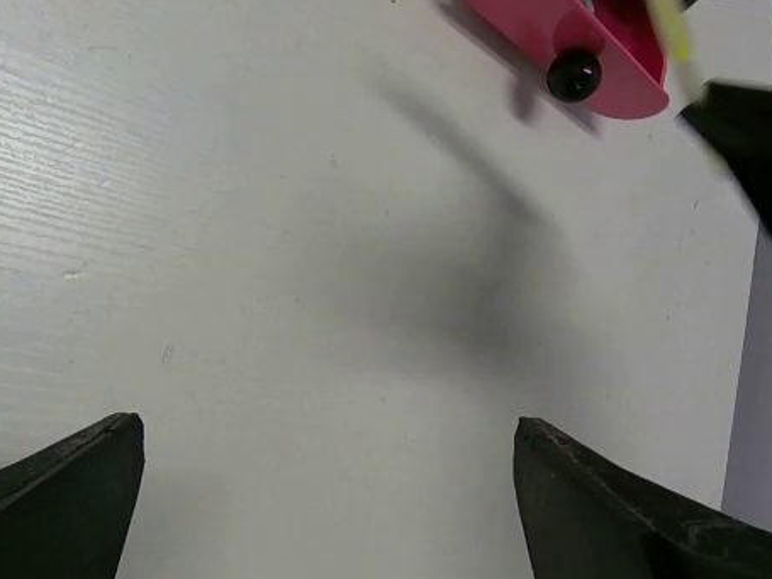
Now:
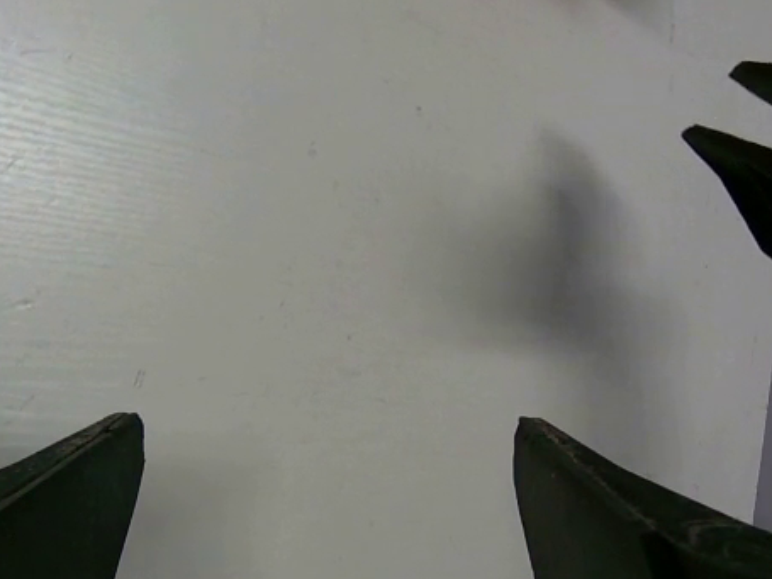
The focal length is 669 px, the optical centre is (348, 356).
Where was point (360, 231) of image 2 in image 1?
[369, 240]
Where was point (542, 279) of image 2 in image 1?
[527, 300]
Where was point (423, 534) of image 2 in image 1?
[411, 531]
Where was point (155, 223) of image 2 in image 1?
[189, 213]
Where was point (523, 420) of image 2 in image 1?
on the gripper
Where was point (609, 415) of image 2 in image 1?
[584, 435]
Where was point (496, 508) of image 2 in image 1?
[478, 514]
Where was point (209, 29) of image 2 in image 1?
[248, 45]
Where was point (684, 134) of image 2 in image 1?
moved
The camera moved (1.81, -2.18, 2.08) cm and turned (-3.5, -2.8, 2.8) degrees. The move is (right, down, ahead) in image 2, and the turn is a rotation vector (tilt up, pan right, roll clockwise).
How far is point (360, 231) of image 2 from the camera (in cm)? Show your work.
Match in image 1: (369, 240)
Lens distortion: small
Corrected for the turn = (369, 240) rotated by (3.5, 2.8, -2.8) degrees = (395, 195)
Shift in y = 195 - 231 = -36 px
Pixels from centre = 195 - 356 = -161 px
Depth = (focal length * move down - pixels from centre * move ahead) / shift = (669 * (-2.18) - (-161) * 2.08) / (-36) = (-1458.42 - (-334.88)) / (-36) = -1123.54 / (-36) = 31.2 cm
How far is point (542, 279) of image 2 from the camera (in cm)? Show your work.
Match in image 1: (527, 300)
Lens distortion: small
Corrected for the turn = (527, 300) rotated by (3.5, 2.8, -2.8) degrees = (560, 248)
Shift in y = 248 - 279 = -31 px
Pixels from centre = 248 - 356 = -108 px
Depth = (focal length * move down - pixels from centre * move ahead) / shift = (669 * (-2.18) - (-108) * 2.08) / (-31) = (-1458.42 - (-224.64)) / (-31) = -1233.78 / (-31) = 39.8 cm
